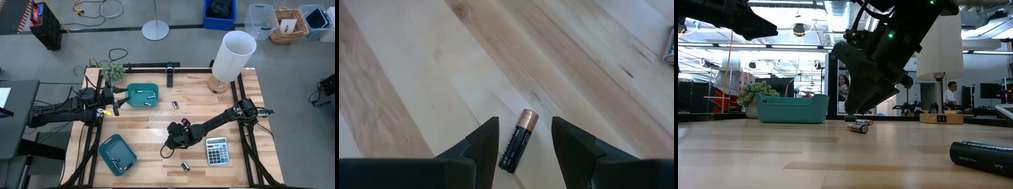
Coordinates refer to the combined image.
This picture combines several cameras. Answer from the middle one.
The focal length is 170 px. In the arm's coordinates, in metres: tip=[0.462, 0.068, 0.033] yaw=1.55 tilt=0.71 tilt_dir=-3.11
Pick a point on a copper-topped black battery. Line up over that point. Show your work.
Copper-topped black battery: pixel (517, 141)
Going straight down, the gripper lands at: (524, 130)
Offset right in the picture ≈ -0.006 m
Offset up in the picture ≈ -0.008 m
Picture right, in the arm's axes = (cos(yaw), sin(yaw)) = (cos(1.55), sin(1.55)) = (0.021, 1.000)
Picture up, in the arm's axes = (-sin(yaw), cos(yaw)) = (-1.000, 0.021)
Move = offset right × picture right + offset up × picture up = -0.006 × (0.021, 1.000) + (-0.008) × (-1.000, 0.021) = (0.008, -0.006) m
Goal = tip + move = (0.462, 0.068) + (0.008, -0.006) = (0.470, 0.062) m
Distance to move = √(0.008² + (-0.006)²) = 0.010 m
Lined up to begin with (within 0.02 m)? 0.010 < 0.02, so yes
